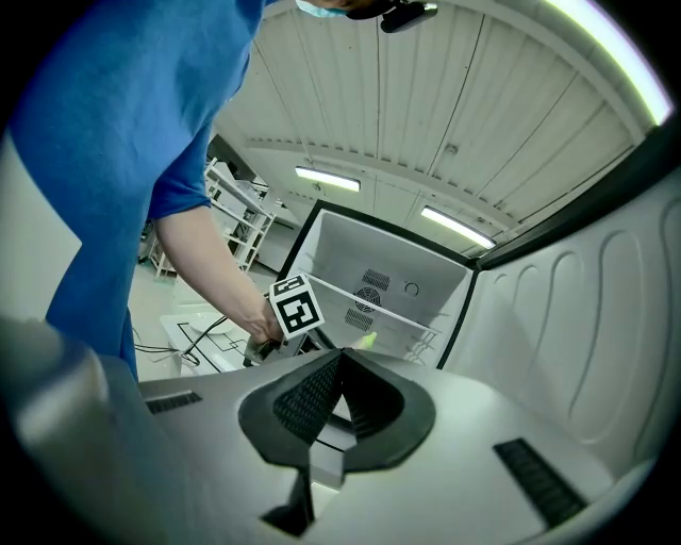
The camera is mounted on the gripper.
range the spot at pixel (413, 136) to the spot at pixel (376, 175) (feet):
3.1
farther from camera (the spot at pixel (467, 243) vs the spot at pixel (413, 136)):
spot at pixel (467, 243)
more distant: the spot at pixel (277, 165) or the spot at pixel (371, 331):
spot at pixel (277, 165)
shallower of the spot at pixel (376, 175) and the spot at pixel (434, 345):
spot at pixel (434, 345)
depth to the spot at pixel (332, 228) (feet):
1.4
